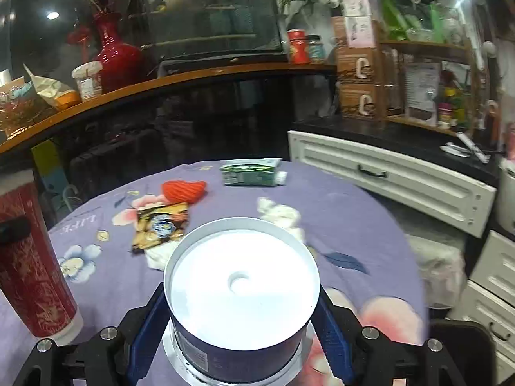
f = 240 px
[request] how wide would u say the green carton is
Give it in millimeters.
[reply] 56
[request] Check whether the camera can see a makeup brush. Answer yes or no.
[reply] No.
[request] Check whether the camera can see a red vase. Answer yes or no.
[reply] Yes.
